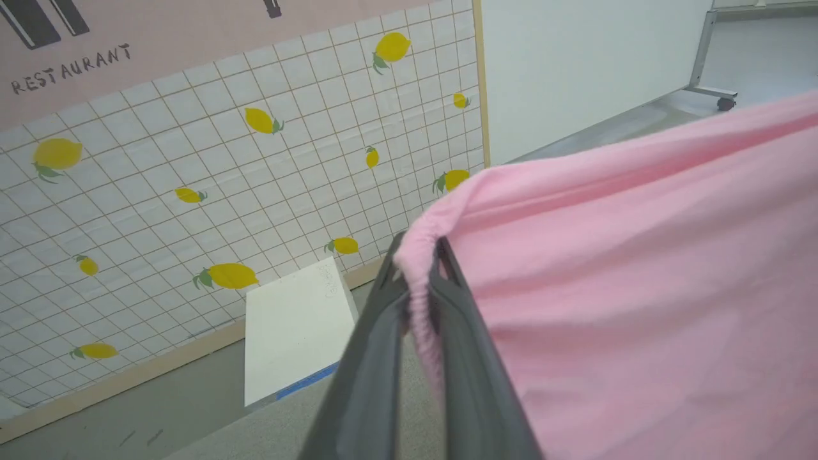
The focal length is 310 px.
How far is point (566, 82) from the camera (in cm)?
101.6
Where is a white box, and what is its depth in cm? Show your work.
Position in the image: (294, 326)
Opposite edges: (245, 353), (355, 306)
Apparent span = sqrt((355 - 245)^2 + (353 - 306)^2) = 120 px
Actual span ≈ 23.8 cm
Depth = focal length * actual span / apparent span = 310 * 23.8 / 120 = 61.5 cm
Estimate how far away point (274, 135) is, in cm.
59.3
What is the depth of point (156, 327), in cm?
69.8
